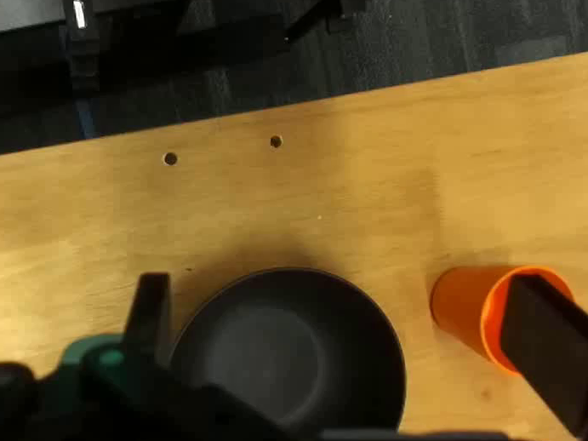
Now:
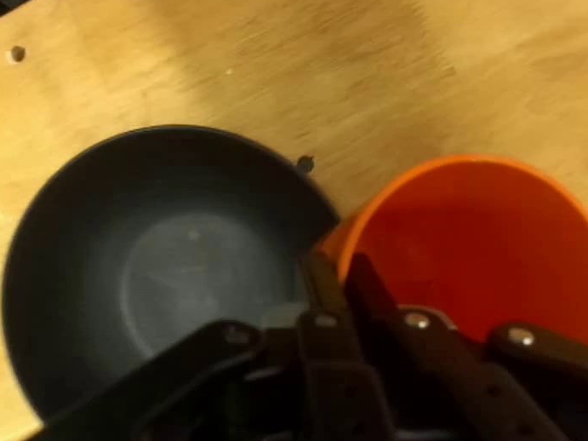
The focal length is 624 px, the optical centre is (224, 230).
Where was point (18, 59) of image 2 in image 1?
[170, 162]
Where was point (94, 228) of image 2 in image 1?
[216, 311]
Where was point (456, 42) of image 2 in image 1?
[455, 239]
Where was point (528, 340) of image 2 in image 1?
on the gripper
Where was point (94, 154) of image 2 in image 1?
[260, 274]
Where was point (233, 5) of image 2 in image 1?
[333, 173]
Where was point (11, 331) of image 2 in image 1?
hidden
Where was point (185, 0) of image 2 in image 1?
[303, 159]
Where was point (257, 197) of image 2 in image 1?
[332, 315]
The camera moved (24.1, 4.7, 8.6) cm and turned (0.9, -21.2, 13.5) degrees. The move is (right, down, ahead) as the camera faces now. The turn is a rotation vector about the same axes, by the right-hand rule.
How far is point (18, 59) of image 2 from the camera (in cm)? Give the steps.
Same point in image 1: (170, 162)
Lens distortion: small
With the camera's turn undone = (170, 162) rotated by (-0.9, 21.2, -13.5) degrees = (389, 157)
Parallax in x = 389 - 18 = 371 px
Pixels from centre = 389 - 224 = 165 px
Depth = (focal length · move right - pixels from centre · move ahead) / parallax = (624 · 24.1 - 165 · 8.6) / 371 = (15038.4 - 1419) / 371 = 13619.4 / 371 = 36.7 cm
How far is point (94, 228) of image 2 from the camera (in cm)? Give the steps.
Same point in image 1: (216, 311)
Lens distortion: small
With the camera's turn undone = (216, 311) rotated by (-0.9, 21.2, -13.5) degrees = (478, 298)
Parallax in x = 478 - 94 = 384 px
Pixels from centre = 478 - 224 = 254 px
Depth = (focal length · move right - pixels from centre · move ahead) / parallax = (624 · 24.1 - 254 · 8.6) / 384 = (15038.4 - 2184.4) / 384 = 12854 / 384 = 33.5 cm
